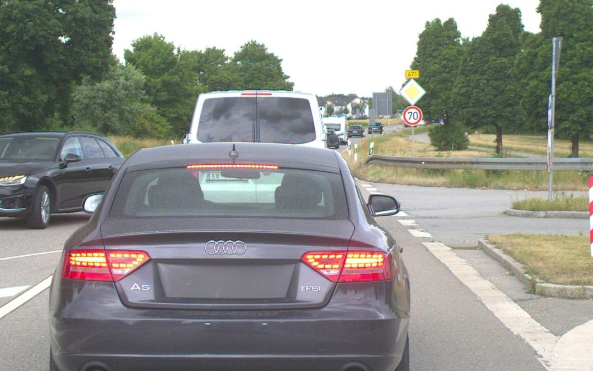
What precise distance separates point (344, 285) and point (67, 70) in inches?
2662

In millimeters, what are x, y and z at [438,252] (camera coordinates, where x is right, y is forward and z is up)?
(1711, 19422, -796)

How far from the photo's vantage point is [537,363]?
34.0 ft

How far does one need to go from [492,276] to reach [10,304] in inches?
200

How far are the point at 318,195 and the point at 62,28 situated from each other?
65.5 m

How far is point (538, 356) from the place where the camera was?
10586 mm

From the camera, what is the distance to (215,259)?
24.3ft

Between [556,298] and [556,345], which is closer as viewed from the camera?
[556,345]

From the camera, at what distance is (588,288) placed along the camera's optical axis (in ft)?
46.6

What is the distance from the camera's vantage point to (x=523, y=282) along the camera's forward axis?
1526cm

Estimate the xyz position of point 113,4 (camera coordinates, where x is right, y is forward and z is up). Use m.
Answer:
(-8.51, 75.13, 8.38)

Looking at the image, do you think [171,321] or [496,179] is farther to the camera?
[496,179]

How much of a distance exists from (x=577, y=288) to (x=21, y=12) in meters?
60.5

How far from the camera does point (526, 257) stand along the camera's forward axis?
1715 cm

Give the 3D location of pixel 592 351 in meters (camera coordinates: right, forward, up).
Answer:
(1.98, 10.86, -1.11)

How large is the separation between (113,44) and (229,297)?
224ft

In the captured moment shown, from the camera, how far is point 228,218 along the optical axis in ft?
25.2

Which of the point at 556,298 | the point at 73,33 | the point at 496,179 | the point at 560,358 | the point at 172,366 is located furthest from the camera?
the point at 73,33

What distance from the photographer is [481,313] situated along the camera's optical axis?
42.9ft

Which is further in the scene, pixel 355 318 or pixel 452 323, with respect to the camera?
pixel 452 323

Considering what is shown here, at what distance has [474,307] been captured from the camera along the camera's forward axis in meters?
13.5

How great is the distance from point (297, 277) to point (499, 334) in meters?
4.68

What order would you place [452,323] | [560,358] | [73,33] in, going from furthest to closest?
[73,33] → [452,323] → [560,358]
